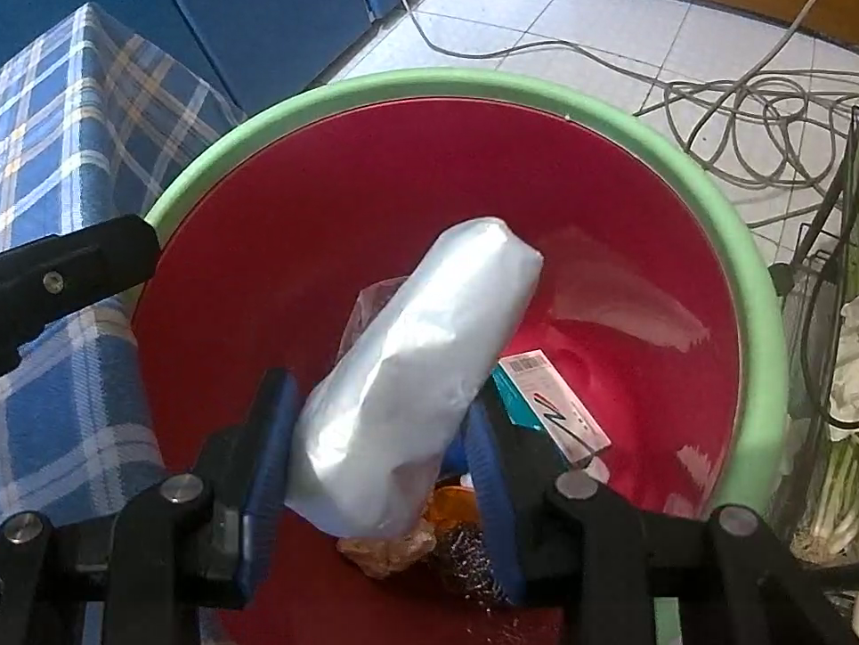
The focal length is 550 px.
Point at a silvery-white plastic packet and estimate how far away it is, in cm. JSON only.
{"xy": [376, 428], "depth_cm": 9.8}
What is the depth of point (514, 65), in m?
1.014
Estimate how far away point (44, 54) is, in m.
0.359
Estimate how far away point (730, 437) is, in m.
0.110
